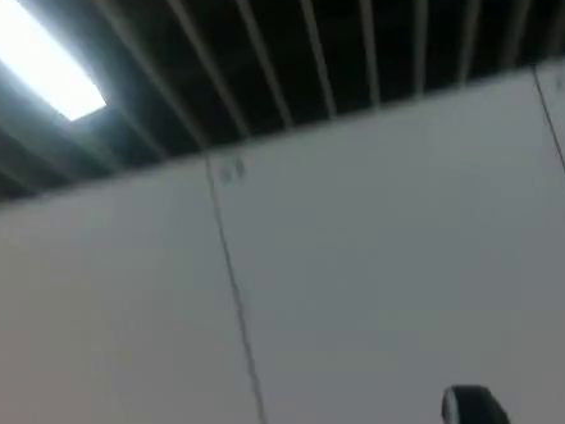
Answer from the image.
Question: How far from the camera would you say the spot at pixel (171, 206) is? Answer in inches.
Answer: 31.1

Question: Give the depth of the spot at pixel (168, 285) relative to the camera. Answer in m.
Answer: 0.763

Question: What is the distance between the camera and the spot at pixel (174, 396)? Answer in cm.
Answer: 72.6

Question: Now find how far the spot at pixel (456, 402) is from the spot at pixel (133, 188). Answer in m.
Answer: 0.724

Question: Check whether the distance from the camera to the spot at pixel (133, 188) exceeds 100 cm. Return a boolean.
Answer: false

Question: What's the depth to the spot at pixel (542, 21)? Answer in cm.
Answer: 290.5

